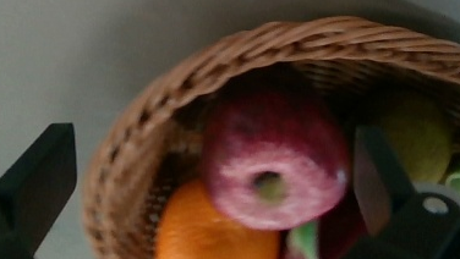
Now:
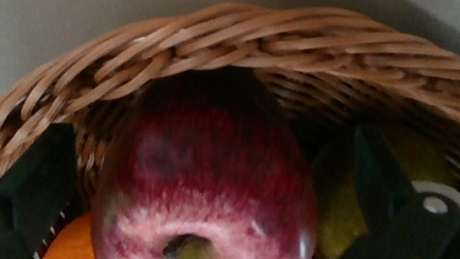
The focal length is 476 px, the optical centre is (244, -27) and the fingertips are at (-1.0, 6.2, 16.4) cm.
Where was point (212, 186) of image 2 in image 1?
[277, 139]
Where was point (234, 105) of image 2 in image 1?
[284, 88]
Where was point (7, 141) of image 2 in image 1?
[142, 131]
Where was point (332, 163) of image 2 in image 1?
[358, 122]
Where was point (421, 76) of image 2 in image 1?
[404, 52]
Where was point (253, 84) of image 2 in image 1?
[295, 73]
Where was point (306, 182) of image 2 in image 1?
[338, 132]
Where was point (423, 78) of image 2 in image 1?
[406, 53]
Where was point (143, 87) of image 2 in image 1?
[225, 83]
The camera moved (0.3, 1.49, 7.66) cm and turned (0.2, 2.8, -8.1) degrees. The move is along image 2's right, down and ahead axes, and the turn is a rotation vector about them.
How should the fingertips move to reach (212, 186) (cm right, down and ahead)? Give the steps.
Match in image 1: (277, 139)
Lens distortion: small
With the camera's turn undone = (277, 139) rotated by (-0.2, -2.8, 8.1) degrees = (230, 142)
Parallax in y = 142 - 186 = -44 px
Pixels from centre = 142 - (-27) = 169 px
Depth = (focal length · move down - pixels from centre · move ahead) / parallax = (476 · 1.49 - 169 · 7.66) / (-44) = (709.24 - 1294.54) / (-44) = -585.3 / (-44) = 13.3 cm
Right of the camera = (x - centre x) · depth / focal length = (212 - 244) · 13.3 / 476 = -0.9 cm
Down from the camera = (y - centre y) · depth / focal length = (186 - (-27)) · 13.3 / 476 = 6.0 cm
From the fingertips = (right, down, depth) - fingertips = (-0.9, 6.0, 13.3) - (-1.0, 6.2, 16.4) = (0.1, -0.2, -3.1) cm
Would the fingertips close on that exact spot? maybe
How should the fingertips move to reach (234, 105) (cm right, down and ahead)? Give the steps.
Match in image 1: (284, 88)
Lens distortion: small
With the camera's turn undone = (284, 88) rotated by (-0.2, -2.8, 8.1) degrees = (244, 92)
Parallax in y = 92 - 105 = -13 px
Pixels from centre = 92 - (-27) = 119 px
Depth = (focal length · move down - pixels from centre · move ahead) / parallax = (476 · 1.49 - 119 · 7.66) / (-13) = (709.24 - 911.54) / (-13) = -202.3 / (-13) = 15.6 cm
Right of the camera = (x - centre x) · depth / focal length = (234 - 244) · 15.6 / 476 = -0.3 cm
Down from the camera = (y - centre y) · depth / focal length = (105 - (-27)) · 15.6 / 476 = 4.3 cm
From the fingertips = (right, down, depth) - fingertips = (-0.3, 4.3, 15.6) - (-1.0, 6.2, 16.4) = (0.7, -1.9, -0.8) cm
Would the fingertips close on that exact spot? no
